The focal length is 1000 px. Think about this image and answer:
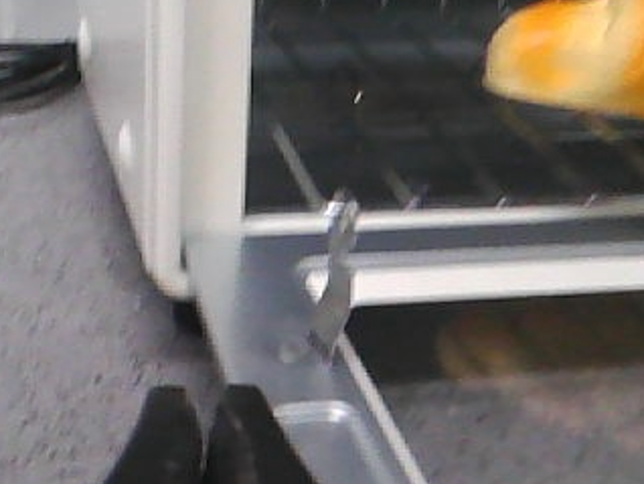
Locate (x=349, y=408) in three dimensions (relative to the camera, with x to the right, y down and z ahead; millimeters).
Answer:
(6, 36, 224)

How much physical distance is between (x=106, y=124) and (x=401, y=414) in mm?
150

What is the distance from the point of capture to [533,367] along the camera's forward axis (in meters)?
0.309

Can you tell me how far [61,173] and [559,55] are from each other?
21.8 centimetres

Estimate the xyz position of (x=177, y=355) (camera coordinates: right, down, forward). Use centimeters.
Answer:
(-4.3, 3.4, 29.8)

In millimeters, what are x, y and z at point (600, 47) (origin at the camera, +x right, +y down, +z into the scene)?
(73, -52, 273)

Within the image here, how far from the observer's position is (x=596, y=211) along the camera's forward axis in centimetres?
29.7

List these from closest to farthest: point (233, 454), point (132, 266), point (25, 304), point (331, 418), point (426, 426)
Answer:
point (233, 454)
point (331, 418)
point (426, 426)
point (25, 304)
point (132, 266)

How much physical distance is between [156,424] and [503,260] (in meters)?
0.188

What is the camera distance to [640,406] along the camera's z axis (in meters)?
0.297

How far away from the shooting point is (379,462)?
0.210 meters

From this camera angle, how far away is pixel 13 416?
0.877 feet

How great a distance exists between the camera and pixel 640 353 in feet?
1.054

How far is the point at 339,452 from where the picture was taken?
211mm

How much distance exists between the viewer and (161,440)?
0.314 ft

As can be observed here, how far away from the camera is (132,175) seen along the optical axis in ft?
0.966

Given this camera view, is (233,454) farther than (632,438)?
No

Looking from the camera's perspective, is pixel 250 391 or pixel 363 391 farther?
pixel 363 391

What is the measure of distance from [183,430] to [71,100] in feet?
1.348

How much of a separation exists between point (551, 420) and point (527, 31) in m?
0.107

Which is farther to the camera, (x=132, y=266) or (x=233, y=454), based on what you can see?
(x=132, y=266)

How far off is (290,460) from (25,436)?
185 mm

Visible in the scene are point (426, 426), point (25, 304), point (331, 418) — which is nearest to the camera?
point (331, 418)
